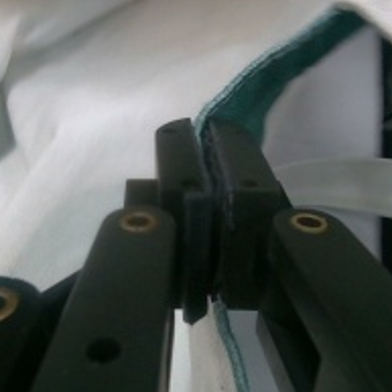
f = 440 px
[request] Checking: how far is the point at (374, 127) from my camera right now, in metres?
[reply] around 0.227 m
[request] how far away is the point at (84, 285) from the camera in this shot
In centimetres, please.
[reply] around 6.4 cm
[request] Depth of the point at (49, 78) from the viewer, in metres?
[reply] around 0.201 m
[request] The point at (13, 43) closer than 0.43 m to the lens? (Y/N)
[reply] Y
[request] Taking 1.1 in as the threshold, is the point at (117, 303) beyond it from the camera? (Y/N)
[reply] Y
